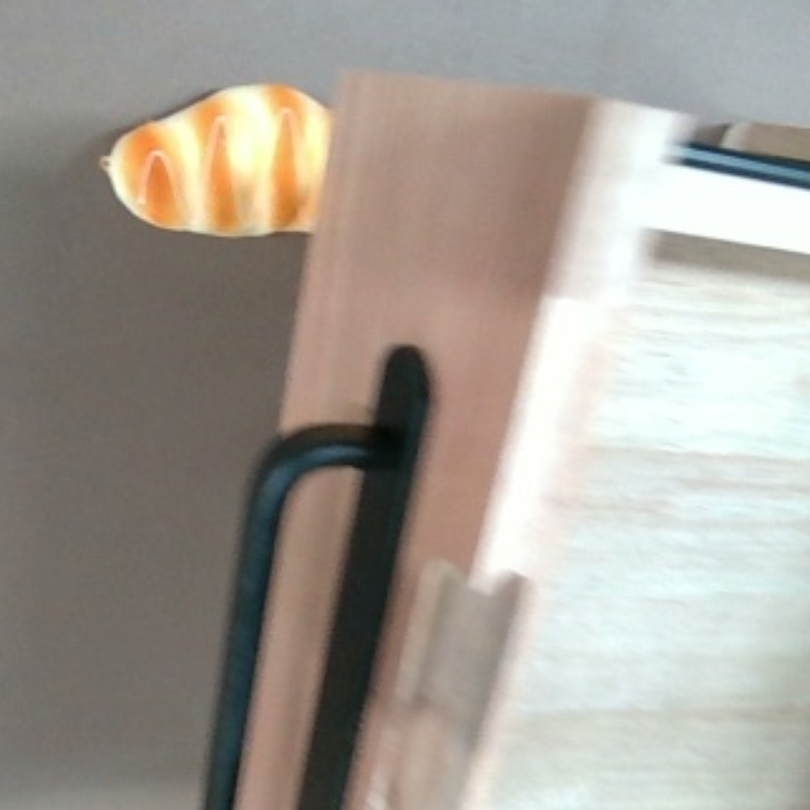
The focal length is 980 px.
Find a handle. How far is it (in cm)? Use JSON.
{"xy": [383, 449], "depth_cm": 22.2}
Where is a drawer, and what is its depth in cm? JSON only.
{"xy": [745, 587], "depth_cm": 36.0}
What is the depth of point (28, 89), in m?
0.407
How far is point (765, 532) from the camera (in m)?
0.350
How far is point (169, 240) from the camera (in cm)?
45.0
